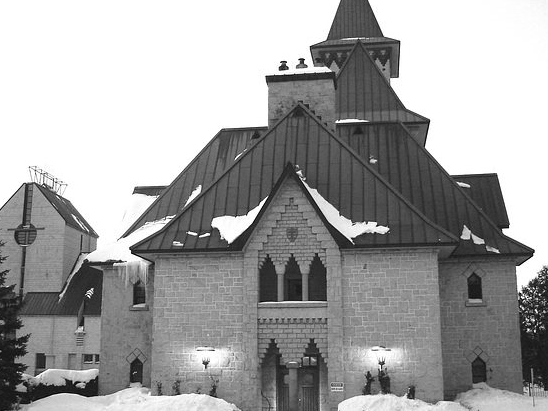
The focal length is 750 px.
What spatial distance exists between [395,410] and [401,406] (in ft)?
0.92

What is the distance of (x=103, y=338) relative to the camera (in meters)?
33.3

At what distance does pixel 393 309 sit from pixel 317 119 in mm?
8958

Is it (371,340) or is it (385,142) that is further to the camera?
(385,142)

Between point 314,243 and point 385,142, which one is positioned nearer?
point 314,243

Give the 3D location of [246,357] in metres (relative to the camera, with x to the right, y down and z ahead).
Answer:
(-0.99, 5.49, 27.29)

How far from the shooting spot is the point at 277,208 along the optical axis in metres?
28.0

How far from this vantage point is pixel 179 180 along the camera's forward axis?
34.5 m

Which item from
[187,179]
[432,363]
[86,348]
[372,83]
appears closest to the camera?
[432,363]

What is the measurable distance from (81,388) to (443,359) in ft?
51.8

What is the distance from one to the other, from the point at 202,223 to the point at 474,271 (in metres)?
11.3

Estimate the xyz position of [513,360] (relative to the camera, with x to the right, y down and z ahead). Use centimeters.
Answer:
(951, 615, 3011)

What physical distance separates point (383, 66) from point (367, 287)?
24.3 meters

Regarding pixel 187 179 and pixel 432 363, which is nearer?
pixel 432 363

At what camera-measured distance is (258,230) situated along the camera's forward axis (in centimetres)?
2804

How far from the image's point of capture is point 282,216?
2801 cm

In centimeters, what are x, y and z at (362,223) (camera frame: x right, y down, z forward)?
(327, 66, 2787)

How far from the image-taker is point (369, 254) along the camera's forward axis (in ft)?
90.1

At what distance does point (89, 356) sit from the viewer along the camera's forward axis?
4943 centimetres

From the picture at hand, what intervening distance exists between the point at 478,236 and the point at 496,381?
5830 millimetres

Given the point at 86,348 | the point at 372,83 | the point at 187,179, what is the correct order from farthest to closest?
the point at 86,348
the point at 372,83
the point at 187,179

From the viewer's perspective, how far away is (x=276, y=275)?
29582 mm

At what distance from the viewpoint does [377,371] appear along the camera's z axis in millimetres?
26639
